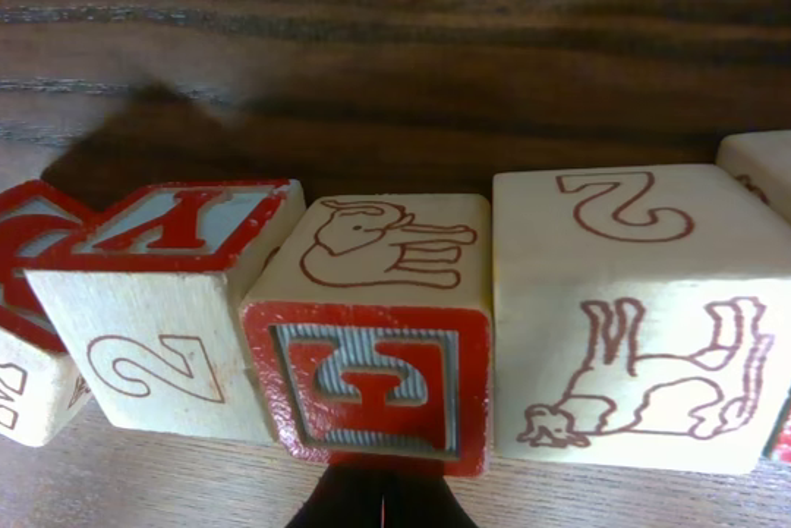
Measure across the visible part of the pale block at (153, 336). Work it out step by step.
Physical span ≈ 4.0 cm
Edge pixels: (143, 428), (171, 183)
Apparent span = sqrt((171 - 143)^2 + (428 - 183)^2) = 247 px
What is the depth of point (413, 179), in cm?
7.7
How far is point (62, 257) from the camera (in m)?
0.063
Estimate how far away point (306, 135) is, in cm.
7.6
